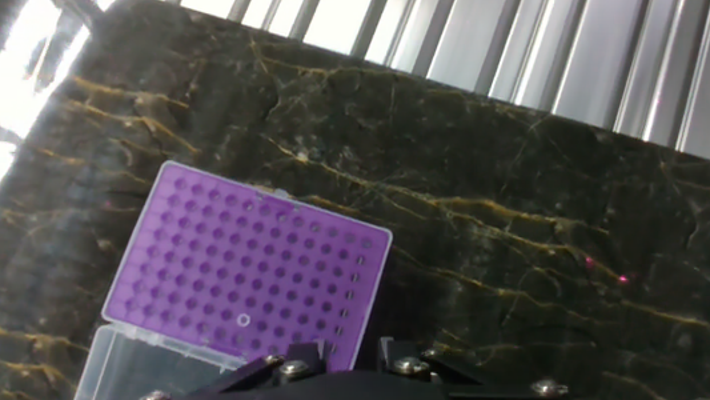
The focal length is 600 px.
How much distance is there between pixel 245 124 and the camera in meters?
0.360

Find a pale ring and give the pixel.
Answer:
[243, 320]

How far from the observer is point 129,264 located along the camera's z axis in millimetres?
297

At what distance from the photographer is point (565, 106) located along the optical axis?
369 millimetres

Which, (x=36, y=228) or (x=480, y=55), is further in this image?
(x=480, y=55)

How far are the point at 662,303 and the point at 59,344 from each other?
336 mm

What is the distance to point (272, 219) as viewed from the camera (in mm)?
303

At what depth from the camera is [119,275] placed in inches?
11.65

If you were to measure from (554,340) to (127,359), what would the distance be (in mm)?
228

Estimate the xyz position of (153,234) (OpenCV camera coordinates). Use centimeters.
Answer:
(-10.0, 1.7, 30.0)

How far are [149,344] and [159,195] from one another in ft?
0.238

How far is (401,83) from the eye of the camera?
36.7cm

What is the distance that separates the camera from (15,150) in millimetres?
353

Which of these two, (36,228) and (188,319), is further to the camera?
(36,228)

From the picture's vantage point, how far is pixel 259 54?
1.210ft

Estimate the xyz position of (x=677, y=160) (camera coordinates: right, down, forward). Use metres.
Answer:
(0.194, -0.024, 0.361)

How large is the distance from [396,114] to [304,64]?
64 mm

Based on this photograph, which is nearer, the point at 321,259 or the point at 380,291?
the point at 321,259
